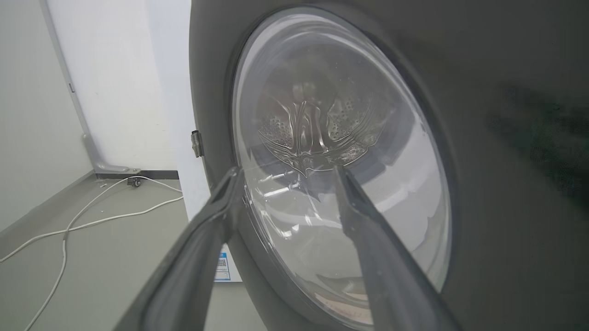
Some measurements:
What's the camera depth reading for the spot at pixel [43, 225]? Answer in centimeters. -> 82.9
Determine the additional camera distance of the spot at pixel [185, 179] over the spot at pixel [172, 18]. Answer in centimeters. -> 12.4
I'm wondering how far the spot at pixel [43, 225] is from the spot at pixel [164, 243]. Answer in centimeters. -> 52.3
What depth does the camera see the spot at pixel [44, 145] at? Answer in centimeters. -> 84.0
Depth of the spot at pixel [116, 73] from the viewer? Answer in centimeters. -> 91.5
